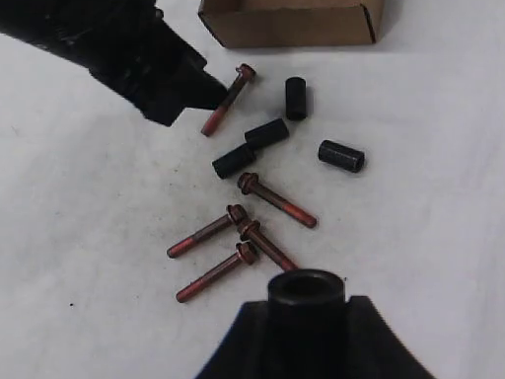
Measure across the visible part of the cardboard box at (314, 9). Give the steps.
Actual size: about 15.8 cm
Edges: (199, 9), (383, 9)
Apparent size = 383 - 199 = 184 px
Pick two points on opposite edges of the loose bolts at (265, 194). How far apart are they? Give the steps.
Actual size: about 7.2 cm
Edges: (241, 176), (309, 228)
Apparent size = sqrt((309 - 241)^2 + (228 - 176)^2) = 86 px
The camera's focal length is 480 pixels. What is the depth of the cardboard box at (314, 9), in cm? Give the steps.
Distance = focal length * actual size / apparent size = 480 * 15.8 / 184 = 41.2 cm
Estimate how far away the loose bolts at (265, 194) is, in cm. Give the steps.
Distance = focal length * actual size / apparent size = 480 * 7.2 / 86 = 40.2 cm
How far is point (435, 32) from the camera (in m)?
0.394
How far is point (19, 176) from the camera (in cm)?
48.5
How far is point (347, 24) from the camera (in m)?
0.393
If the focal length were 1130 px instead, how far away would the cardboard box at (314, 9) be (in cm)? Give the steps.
Distance = focal length * actual size / apparent size = 1130 * 15.8 / 184 = 97.0 cm
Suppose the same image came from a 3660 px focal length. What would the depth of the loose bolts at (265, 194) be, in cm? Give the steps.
Distance = focal length * actual size / apparent size = 3660 * 7.2 / 86 = 306.4 cm
